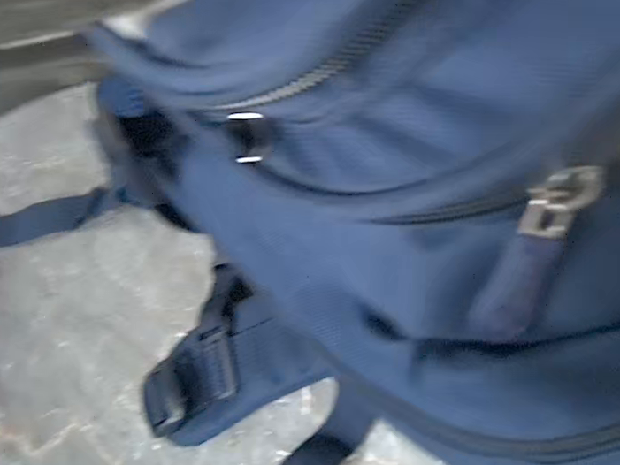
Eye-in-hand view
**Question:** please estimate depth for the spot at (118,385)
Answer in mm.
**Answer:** 416 millimetres.

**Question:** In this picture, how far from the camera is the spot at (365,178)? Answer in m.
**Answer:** 0.126 metres.

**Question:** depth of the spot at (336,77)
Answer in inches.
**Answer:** 4.6 inches.

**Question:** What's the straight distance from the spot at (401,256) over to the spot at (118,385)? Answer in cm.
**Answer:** 32.4 centimetres.

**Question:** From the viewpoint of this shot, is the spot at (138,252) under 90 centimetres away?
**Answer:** Yes.

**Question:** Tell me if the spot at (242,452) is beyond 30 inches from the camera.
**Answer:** No.

